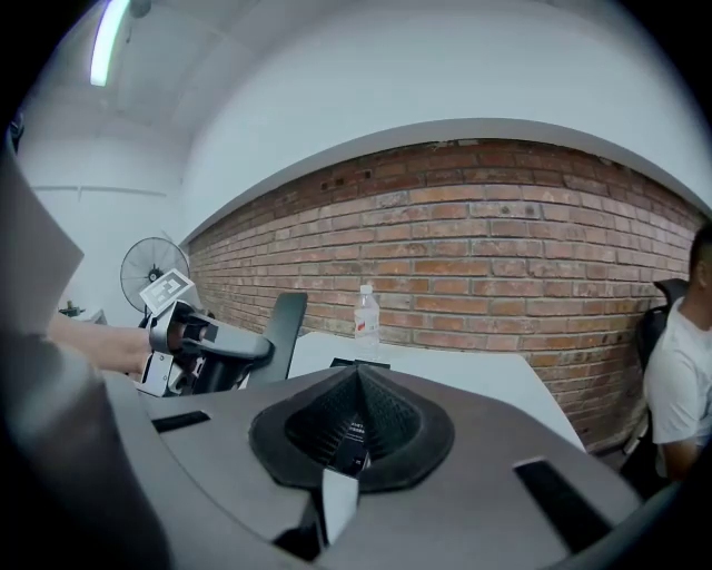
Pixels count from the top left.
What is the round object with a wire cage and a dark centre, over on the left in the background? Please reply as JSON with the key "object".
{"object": "fan"}
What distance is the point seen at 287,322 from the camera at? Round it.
8in
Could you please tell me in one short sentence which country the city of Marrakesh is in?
Marrakesh is in Morocco.
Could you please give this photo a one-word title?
Workspace
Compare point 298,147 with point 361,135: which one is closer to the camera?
point 361,135
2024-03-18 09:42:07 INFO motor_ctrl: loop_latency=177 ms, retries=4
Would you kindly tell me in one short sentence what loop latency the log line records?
The recorded loop latency is 177 ms.
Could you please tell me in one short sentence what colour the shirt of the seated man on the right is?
His shirt is white.
